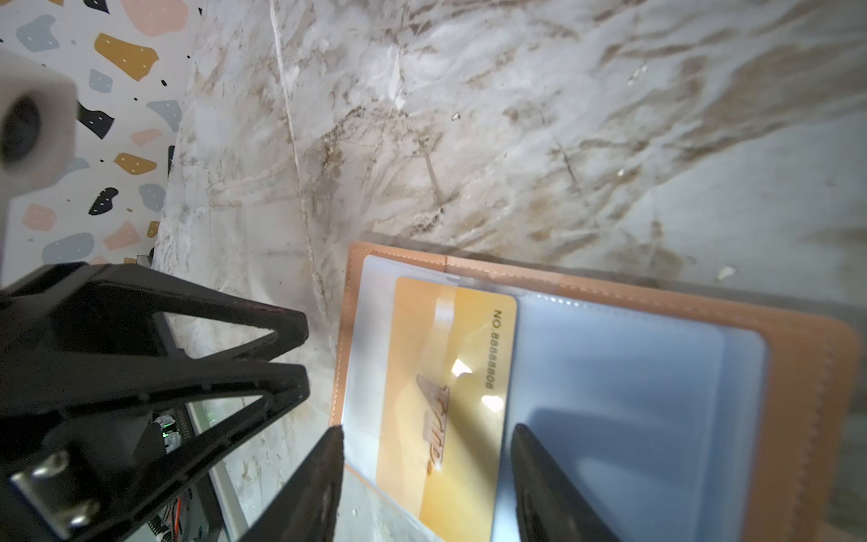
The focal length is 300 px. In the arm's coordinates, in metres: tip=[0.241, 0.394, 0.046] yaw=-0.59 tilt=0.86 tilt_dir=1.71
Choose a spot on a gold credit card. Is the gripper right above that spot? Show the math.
Gold credit card: pixel (453, 326)
Spot straight below the gripper: (465, 423)
Offset right in the image ≈ -0.004 m
Offset up in the image ≈ 0.033 m
Image right, in the arm's axes = (cos(yaw), sin(yaw)) = (cos(-0.59), sin(-0.59)) = (0.831, -0.556)
Image up, in the arm's axes = (-sin(yaw), cos(yaw)) = (0.556, 0.831)
Move = offset right * image right + offset up * image up = -0.004 * (0.831, -0.556) + 0.033 * (0.556, 0.831) = (0.015, 0.030) m
Goal = tip + move = (0.241, 0.394) + (0.015, 0.030) = (0.256, 0.424) m
Length of the move = sqrt(0.015^2 + 0.030^2) = 0.034 m
Lined up (within 0.02 m)? 0.034 >= 0.02, so no
